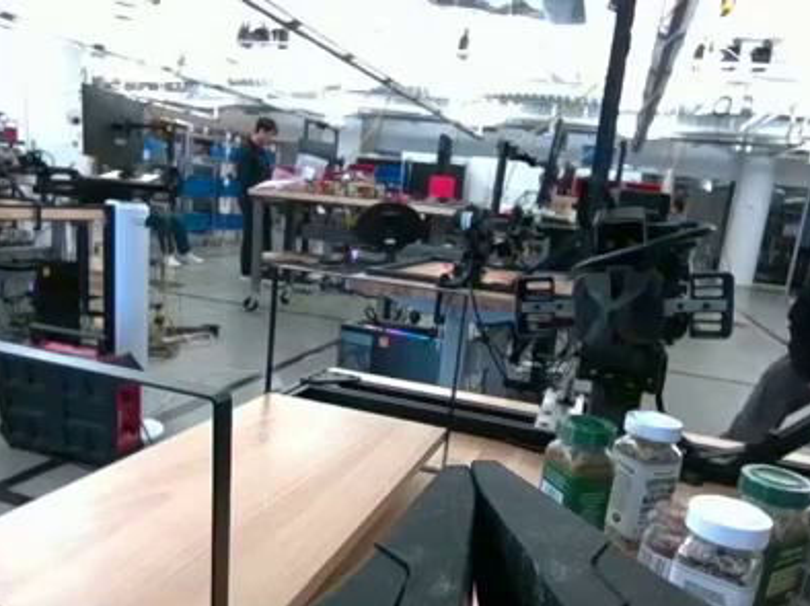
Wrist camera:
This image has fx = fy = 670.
From the camera's view, if a tape measure were pulled out from the green lid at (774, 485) to reach the gripper, which way would it extend, left or right? left
Were this image turned on its side counterclockwise, would the green-lidded jar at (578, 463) be shown below or above the green lid? below
Would swinging the camera left bring the green-lidded jar closer to the middle of the image? no
